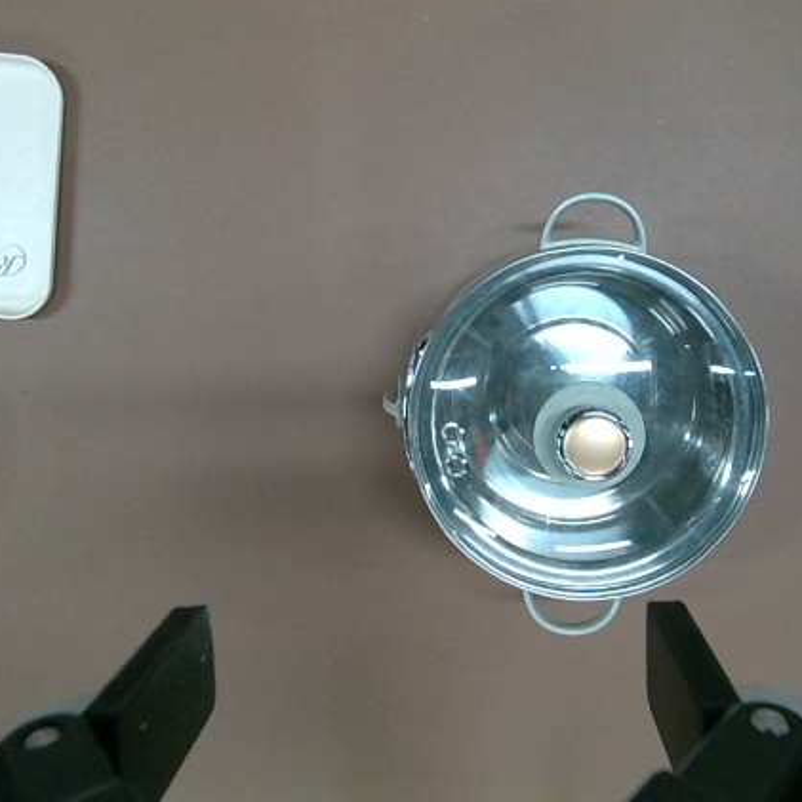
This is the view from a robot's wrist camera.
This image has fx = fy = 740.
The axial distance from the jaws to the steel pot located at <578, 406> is 30.8 centimeters.
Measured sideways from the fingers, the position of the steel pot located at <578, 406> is 7.7 centimeters to the right.
